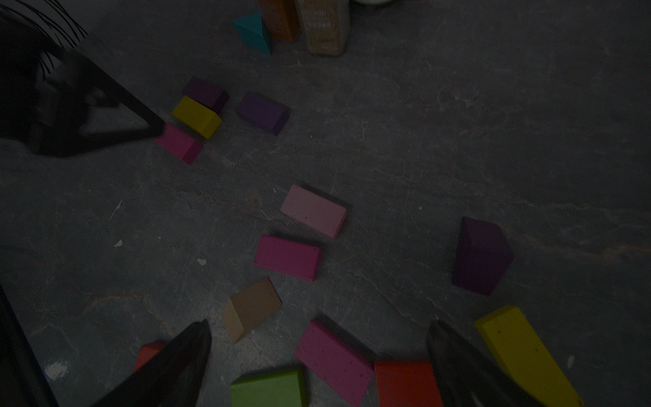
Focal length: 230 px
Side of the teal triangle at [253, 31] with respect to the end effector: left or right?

That's left.

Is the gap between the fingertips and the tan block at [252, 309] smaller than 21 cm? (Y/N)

Y

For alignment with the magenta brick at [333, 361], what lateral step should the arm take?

It comes to 1.1 cm right.

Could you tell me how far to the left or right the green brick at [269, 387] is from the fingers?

From here, 4.0 cm left.

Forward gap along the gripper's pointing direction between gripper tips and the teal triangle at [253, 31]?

28.8 cm from the fingertips.

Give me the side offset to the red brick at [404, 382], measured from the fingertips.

That's 6.3 cm right.

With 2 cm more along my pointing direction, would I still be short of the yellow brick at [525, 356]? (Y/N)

Y

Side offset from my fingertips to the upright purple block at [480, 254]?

12.3 cm right to line up with the upright purple block at [480, 254].

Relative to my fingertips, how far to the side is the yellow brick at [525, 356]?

Maybe 14.6 cm right.

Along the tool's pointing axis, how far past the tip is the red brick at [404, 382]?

3.3 cm from the fingertips.

